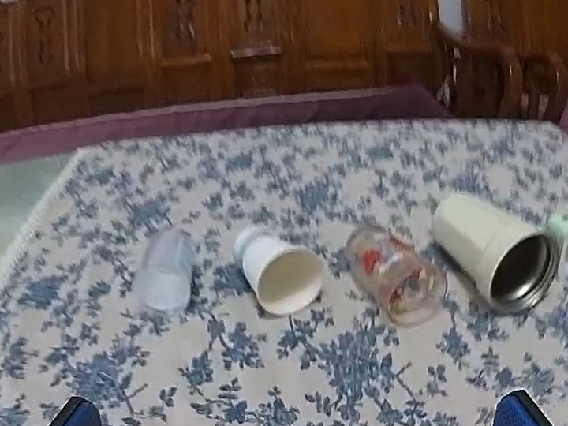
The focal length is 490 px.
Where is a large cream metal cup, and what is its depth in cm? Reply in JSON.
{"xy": [498, 233], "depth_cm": 43.7}
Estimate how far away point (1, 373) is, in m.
0.408
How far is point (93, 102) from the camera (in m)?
1.456
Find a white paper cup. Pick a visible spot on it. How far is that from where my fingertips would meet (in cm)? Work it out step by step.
Where the fingertips would meet: pixel (297, 388), depth ≈ 13.1 cm
White paper cup: pixel (283, 275), depth ≈ 46.2 cm
Ahead = object depth - fingertip depth = 46.2 - 13.1 = 33.1 cm
Right of the fingertips ≈ -1.4 cm
Down from the fingertips ≈ -2.2 cm
Distance = √(ahead² + right² + down²) = √(33.1² + (-1.4)² + (-2.2)²) = 33.2 cm
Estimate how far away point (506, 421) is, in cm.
10.6
